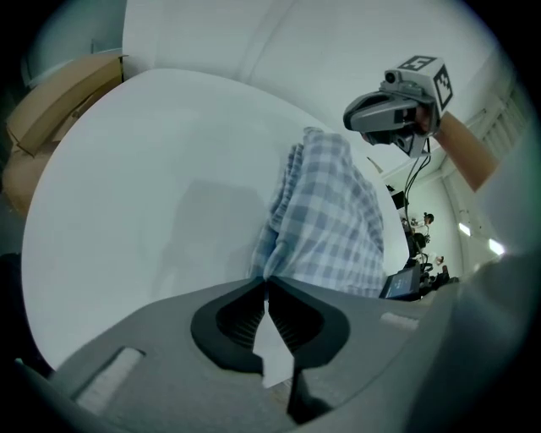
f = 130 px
the spot at (162,140) z-depth = 4.4 inches
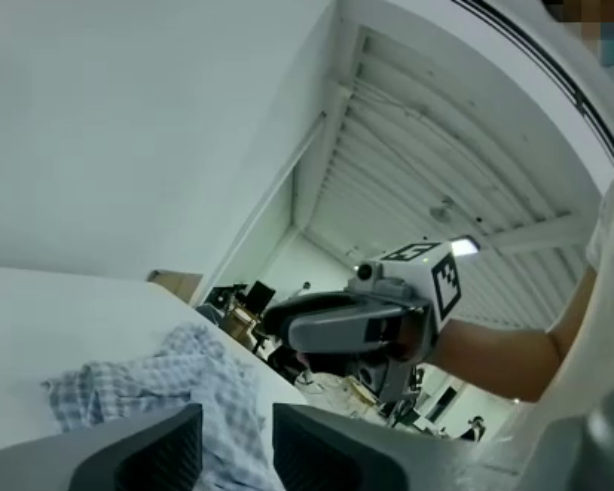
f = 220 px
the spot at (409,180) z-depth = 101.3 inches
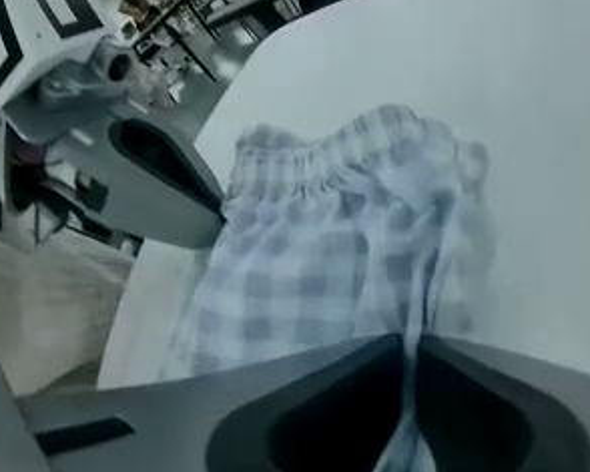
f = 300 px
the spot at (486,19) z-depth = 6.6 inches
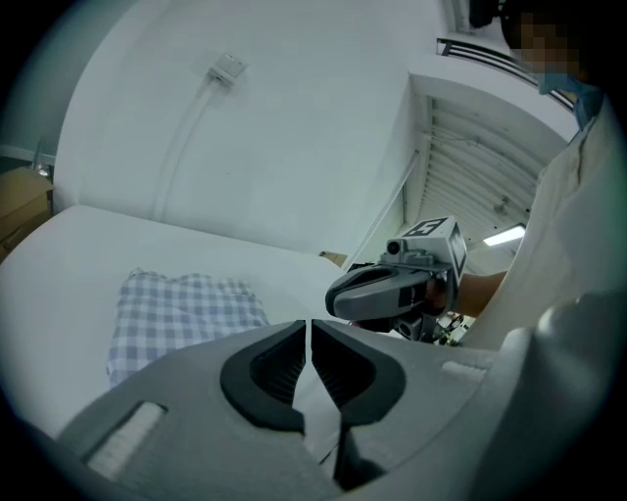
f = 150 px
the spot at (265,197) z-depth = 23.1 inches
